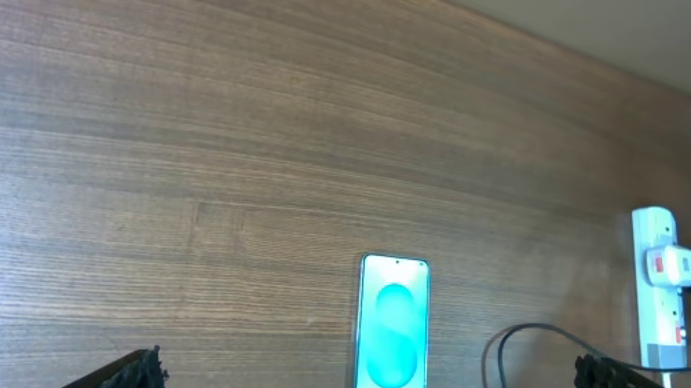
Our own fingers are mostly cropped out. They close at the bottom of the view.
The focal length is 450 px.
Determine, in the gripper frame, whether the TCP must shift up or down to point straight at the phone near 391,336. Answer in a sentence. Move the gripper down.
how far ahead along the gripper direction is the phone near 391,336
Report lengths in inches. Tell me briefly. 9.8 inches more.
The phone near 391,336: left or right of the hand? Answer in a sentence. The answer is right.
